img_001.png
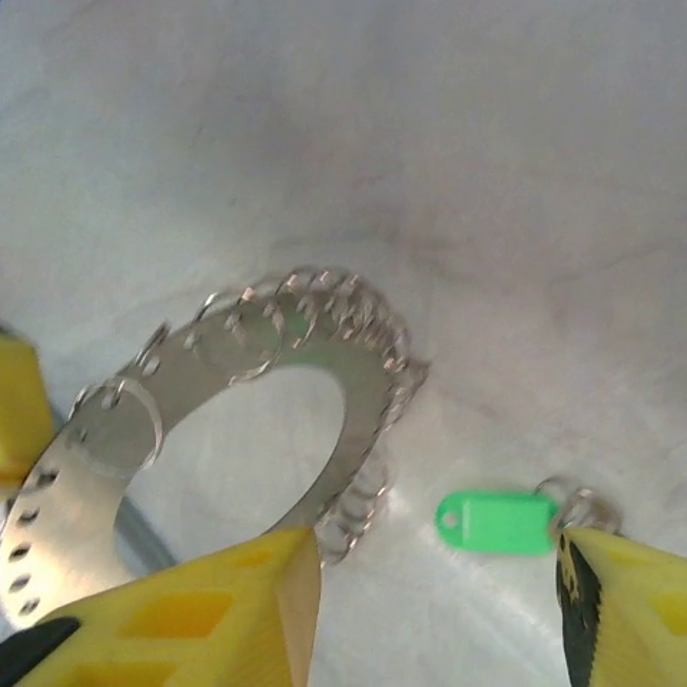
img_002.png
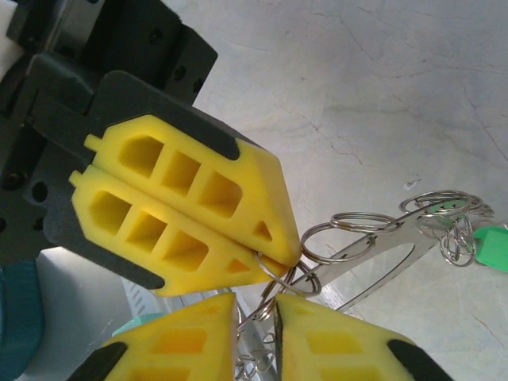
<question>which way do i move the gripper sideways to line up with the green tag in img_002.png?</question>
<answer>Right.</answer>
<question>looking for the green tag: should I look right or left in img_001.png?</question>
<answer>Right.</answer>
